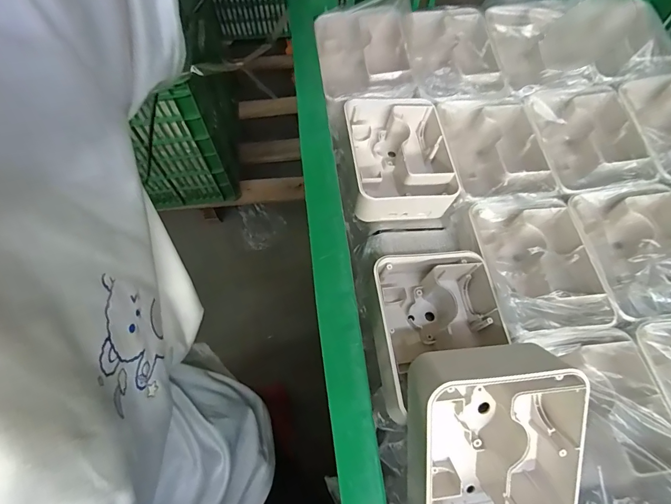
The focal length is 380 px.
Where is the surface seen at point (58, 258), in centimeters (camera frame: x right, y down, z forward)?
(-13.0, 0.3, 17.9)

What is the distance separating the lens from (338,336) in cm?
21.4

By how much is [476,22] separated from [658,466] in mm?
452

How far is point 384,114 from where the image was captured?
1.349 feet

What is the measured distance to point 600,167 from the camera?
375 mm

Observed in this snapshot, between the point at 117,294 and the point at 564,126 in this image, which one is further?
the point at 564,126

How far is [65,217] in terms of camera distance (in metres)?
0.183

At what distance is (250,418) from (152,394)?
0.539 feet

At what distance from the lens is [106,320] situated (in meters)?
0.214

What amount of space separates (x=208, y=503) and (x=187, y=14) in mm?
823

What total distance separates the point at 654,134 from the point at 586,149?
69mm

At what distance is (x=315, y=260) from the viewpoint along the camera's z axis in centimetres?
23.7

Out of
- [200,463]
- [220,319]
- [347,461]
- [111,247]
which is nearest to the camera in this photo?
[347,461]

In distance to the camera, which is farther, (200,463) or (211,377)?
(211,377)

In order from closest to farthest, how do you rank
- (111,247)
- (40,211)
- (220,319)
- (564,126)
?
(40,211)
(111,247)
(564,126)
(220,319)

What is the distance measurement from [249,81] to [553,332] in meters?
1.222

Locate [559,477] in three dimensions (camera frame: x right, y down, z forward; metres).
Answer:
(0.149, 0.151, 0.253)

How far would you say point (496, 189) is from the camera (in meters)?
0.368

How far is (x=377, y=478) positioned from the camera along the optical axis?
18.3 cm

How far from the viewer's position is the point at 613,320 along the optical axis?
12.07 inches

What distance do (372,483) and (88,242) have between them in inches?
7.43

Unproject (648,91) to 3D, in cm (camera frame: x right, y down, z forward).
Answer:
(33.4, -17.2, 40.6)
